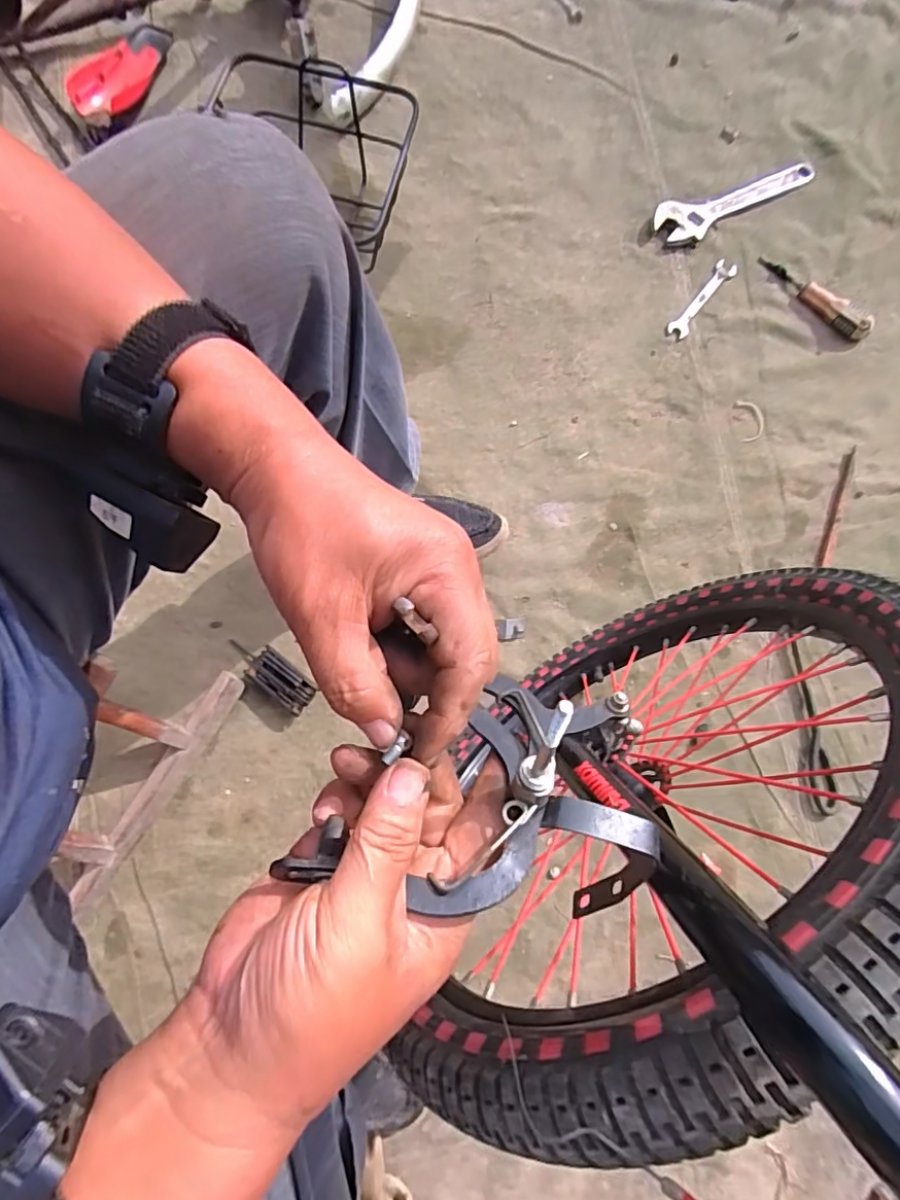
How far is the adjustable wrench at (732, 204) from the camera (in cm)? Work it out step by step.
Opposite edges: (651, 223), (815, 175)
True span across the line of sight ≈ 24.7 cm
Span in the image = √((815 − 651)² + (223 − 175)²) = 171 px
Focal length ≈ 570 px
Depth = focal length × true span ÷ span in the image = 570 × 24.7 ÷ 171 = 82.3 cm
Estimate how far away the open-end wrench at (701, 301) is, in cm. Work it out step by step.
Opposite edges: (735, 264), (674, 340)
True span across the line of sight ≈ 13.9 cm
Span in the image = √((735 − 674)² + (340 − 264)²) = 97 px
Depth = focal length × true span ÷ span in the image = 570 × 13.9 ÷ 97 = 81.7 cm
